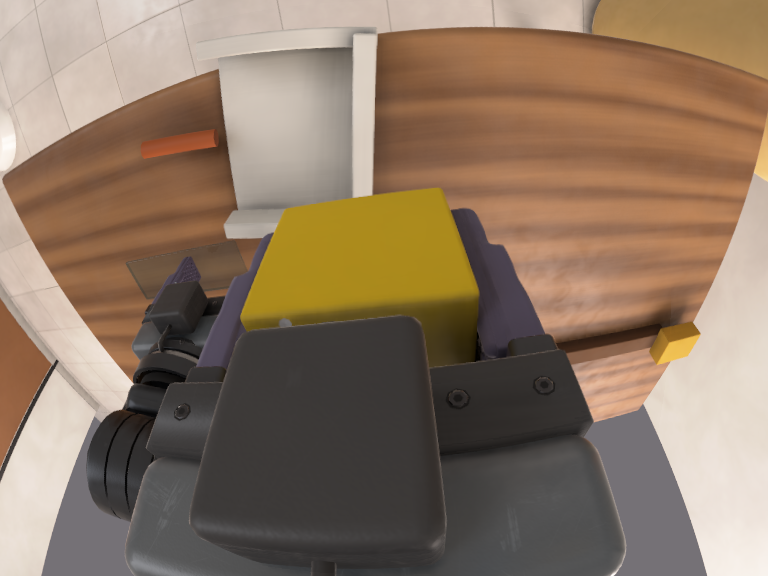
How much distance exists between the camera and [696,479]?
111.1 cm

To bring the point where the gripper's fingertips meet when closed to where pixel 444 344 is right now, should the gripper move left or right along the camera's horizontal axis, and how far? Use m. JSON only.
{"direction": "right", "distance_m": 0.023}

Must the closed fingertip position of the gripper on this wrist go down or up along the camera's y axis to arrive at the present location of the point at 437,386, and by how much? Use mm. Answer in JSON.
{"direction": "down", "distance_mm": 38}

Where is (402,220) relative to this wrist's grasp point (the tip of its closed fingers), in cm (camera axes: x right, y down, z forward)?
(1.2, -0.5, -3.6)

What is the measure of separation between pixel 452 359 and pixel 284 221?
0.260 feet

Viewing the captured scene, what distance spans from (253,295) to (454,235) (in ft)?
0.206

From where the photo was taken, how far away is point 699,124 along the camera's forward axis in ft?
0.877

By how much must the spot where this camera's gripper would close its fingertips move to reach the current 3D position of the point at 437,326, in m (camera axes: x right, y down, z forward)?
(0.020, 0.028, -0.060)

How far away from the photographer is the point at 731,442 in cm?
92.5

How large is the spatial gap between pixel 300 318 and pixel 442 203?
66 millimetres

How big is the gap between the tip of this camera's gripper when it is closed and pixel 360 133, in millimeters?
119

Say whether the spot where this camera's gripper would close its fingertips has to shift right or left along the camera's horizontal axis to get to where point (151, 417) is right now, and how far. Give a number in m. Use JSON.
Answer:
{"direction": "left", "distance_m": 0.135}

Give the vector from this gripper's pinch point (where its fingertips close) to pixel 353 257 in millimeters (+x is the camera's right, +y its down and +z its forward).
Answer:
(-3, 9, -49)

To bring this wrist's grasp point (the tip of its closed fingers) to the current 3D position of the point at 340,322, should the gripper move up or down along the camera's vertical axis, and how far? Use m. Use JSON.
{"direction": "down", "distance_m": 0.023}

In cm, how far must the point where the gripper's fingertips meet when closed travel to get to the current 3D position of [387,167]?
18.2

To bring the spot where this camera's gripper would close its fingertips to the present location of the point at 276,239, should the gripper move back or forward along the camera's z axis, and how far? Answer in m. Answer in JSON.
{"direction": "back", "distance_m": 0.034}

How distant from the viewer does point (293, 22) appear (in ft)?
2.681

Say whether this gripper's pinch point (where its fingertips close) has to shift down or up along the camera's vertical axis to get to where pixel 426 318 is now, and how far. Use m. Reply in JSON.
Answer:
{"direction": "down", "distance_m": 0.026}

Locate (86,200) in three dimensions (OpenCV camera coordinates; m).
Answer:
(-0.338, -0.099, 0.311)

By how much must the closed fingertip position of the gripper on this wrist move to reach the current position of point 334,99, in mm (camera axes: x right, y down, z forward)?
(-34, -134, 110)
